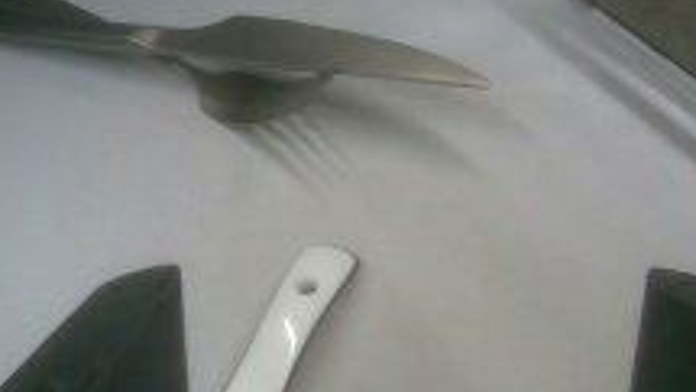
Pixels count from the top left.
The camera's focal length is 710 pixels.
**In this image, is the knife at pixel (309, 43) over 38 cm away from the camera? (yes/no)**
No.

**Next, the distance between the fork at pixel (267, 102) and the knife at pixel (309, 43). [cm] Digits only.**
2.6

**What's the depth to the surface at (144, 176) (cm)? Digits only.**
23.3

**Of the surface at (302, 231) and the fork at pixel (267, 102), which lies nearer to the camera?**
surface at (302, 231)

